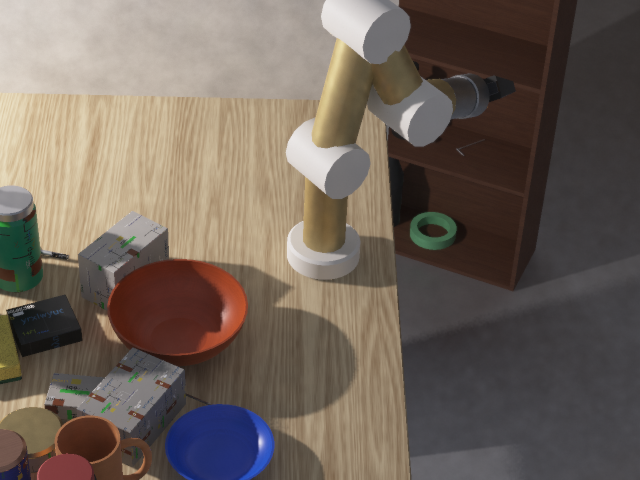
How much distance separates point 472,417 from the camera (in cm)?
321.1

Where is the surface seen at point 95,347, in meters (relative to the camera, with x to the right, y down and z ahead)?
(-0.299, 0.143, 2.080)

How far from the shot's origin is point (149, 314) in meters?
2.117

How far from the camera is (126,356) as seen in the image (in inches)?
77.91

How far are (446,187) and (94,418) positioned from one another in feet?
6.198

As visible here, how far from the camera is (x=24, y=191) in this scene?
2.096 m

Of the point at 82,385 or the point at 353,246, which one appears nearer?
the point at 82,385

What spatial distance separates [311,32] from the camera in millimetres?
2436

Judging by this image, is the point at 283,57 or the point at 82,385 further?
the point at 283,57

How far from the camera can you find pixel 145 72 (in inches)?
97.74

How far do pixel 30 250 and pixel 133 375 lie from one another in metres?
0.272

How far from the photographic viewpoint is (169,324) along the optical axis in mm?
2112

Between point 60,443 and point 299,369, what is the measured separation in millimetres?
368

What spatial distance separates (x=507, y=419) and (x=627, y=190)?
843 mm

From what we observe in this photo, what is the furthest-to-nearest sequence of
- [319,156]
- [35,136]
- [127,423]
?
[35,136]
[319,156]
[127,423]

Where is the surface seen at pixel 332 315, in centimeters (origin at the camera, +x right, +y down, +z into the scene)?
(1.7, 10.4, 214.3)

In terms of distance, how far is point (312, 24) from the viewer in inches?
95.54
